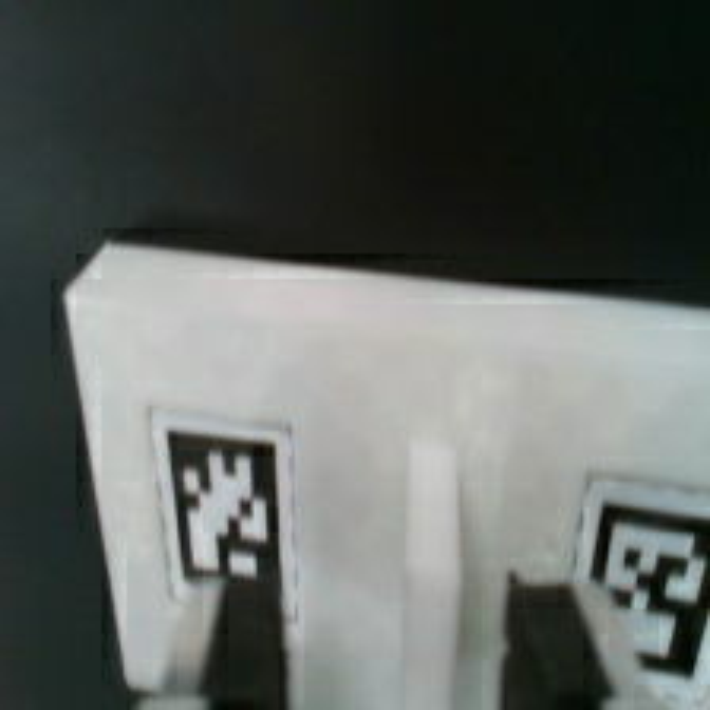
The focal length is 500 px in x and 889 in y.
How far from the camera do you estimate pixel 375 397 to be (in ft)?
0.271

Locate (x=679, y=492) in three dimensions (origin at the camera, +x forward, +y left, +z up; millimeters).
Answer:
(83, -53, -13)

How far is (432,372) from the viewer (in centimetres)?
8.1

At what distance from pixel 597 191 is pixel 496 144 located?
0.017 meters

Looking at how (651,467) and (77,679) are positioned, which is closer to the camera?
(651,467)

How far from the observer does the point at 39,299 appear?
0.103 m

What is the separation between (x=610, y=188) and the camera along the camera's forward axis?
0.081 metres

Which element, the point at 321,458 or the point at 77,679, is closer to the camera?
the point at 321,458

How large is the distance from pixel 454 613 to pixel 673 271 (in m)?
0.049

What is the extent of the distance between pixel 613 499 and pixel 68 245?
10.4 cm

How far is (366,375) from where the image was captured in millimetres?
82

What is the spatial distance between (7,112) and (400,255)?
0.074 m

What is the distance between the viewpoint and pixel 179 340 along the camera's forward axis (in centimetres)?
8.4

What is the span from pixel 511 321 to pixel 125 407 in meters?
0.067

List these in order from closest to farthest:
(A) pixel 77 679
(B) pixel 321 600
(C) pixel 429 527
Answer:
(C) pixel 429 527 → (B) pixel 321 600 → (A) pixel 77 679

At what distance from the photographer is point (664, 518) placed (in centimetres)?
8.5

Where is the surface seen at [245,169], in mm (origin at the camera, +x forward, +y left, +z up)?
(89, 20, 18)

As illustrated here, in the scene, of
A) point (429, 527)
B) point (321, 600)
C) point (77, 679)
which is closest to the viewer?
point (429, 527)

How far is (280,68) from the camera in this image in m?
0.084

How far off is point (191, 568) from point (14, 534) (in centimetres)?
5.7

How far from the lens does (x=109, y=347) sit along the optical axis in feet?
0.281

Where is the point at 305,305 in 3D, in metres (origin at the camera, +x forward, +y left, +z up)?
(0.083, 0.009, 0.004)
